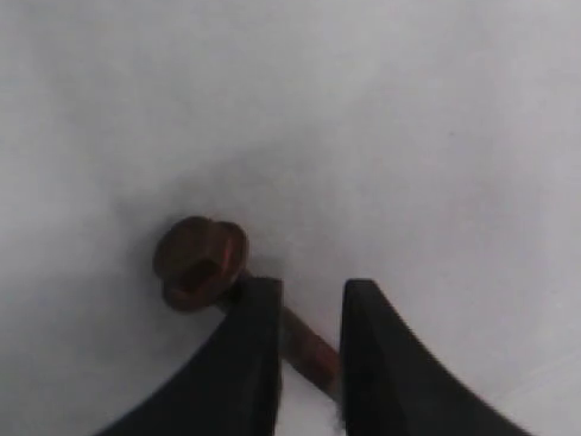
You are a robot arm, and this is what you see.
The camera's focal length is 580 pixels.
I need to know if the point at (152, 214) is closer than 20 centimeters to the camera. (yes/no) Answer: yes
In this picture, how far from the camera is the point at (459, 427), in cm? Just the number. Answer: 7.1
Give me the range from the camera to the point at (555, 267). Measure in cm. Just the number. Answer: 17.5
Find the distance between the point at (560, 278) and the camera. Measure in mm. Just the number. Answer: 178
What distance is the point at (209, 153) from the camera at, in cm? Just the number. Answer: 12.2
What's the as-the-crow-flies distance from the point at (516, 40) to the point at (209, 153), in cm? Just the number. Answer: 7.6
